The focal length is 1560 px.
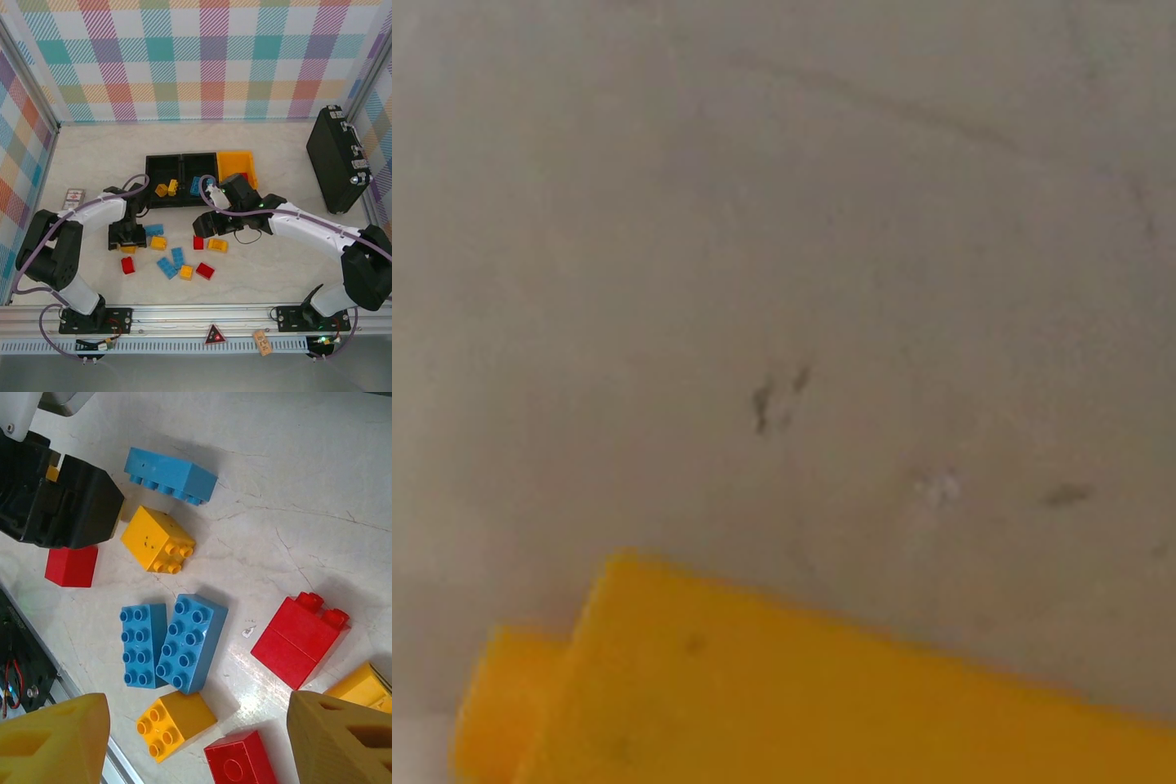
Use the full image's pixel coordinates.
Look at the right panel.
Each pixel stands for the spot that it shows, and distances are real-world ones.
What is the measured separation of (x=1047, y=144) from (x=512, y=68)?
0.088 feet

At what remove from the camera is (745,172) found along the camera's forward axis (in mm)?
79

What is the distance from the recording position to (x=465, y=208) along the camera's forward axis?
8.2 cm

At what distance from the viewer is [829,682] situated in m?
0.088

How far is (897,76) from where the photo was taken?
0.247 ft

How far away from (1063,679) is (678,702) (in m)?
0.024

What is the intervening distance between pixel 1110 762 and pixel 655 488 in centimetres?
3.0

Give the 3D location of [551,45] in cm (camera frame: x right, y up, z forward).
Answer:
(-1.2, 1.7, 7.7)

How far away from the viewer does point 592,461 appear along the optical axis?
89mm

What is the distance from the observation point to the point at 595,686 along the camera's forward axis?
0.083 meters

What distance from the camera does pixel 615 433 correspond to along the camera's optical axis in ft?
0.289

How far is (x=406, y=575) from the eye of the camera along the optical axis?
9.5cm

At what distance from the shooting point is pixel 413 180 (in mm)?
82

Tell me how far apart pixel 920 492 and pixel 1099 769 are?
0.061 ft

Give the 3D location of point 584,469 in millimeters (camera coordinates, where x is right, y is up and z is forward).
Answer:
(-12, -4, 89)

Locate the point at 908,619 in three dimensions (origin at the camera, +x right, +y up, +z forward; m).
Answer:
(0.007, -0.013, 0.091)
